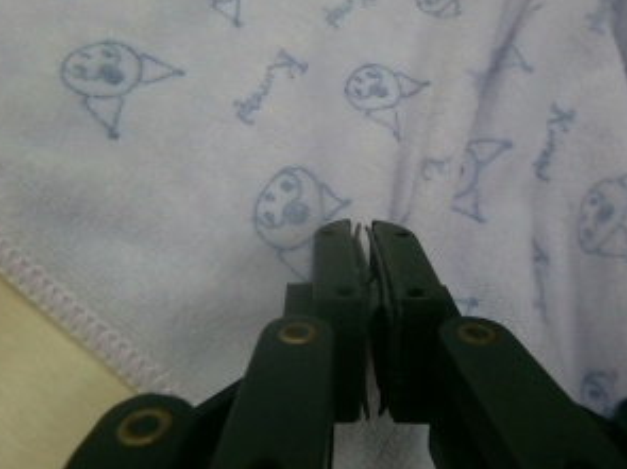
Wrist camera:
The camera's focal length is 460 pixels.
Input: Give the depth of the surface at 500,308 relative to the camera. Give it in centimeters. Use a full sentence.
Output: From the viewpoint of this photo, the surface at 500,308 is 12.5cm away.
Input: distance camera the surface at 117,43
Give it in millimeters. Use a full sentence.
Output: The surface at 117,43 appears at a camera distance of 140mm.
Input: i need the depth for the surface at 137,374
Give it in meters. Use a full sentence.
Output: The surface at 137,374 sits 0.097m from the camera.
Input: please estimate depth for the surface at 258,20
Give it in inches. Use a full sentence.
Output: The surface at 258,20 is at a depth of 6.4in.
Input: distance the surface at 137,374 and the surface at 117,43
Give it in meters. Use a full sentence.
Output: Measured point to point, the surface at 137,374 and the surface at 117,43 are 0.101m apart.
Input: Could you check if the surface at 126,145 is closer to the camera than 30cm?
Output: Yes.
